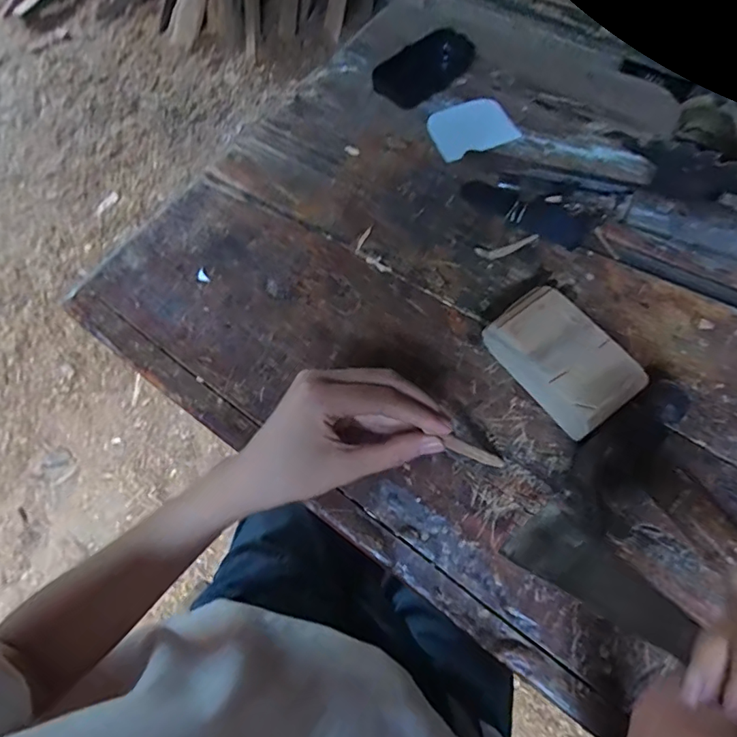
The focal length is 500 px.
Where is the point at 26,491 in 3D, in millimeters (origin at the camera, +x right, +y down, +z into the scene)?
(-844, 303, 1228)

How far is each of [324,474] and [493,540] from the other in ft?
0.413

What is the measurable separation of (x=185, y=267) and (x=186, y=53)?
1.894 meters

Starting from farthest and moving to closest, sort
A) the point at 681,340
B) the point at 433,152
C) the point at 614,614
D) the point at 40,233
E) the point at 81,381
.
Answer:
the point at 40,233, the point at 81,381, the point at 433,152, the point at 681,340, the point at 614,614

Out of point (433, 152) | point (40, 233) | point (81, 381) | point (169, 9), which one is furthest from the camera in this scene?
point (169, 9)

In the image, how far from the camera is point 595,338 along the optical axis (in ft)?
1.155

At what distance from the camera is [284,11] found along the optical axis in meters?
1.843

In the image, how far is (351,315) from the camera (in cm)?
40.3

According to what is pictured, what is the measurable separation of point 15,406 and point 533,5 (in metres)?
1.458

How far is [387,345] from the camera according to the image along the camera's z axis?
1.284 ft

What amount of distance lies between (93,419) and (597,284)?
1.292 m

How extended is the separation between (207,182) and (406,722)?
45.5 cm

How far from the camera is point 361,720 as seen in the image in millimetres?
300

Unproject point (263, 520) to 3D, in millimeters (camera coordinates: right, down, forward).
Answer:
(-126, 182, 598)

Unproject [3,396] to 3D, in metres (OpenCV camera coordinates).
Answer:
(-0.972, 0.073, 1.325)

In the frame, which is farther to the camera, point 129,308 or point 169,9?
point 169,9

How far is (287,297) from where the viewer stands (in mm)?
412

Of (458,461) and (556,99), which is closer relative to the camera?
(458,461)

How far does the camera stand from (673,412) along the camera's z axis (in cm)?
34.9

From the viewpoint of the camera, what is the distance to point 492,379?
0.380 m

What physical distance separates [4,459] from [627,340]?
1447 mm

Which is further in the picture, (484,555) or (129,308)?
(129,308)

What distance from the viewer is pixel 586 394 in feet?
1.092
